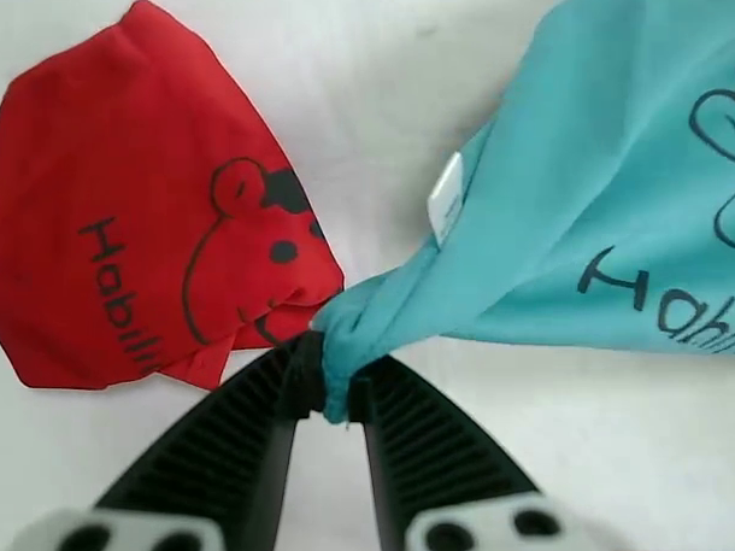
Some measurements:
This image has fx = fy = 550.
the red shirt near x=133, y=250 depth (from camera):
9.1in
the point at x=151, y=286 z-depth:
9.1in
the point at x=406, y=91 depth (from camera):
9.0in
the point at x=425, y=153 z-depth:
9.1in
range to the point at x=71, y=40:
9.5in
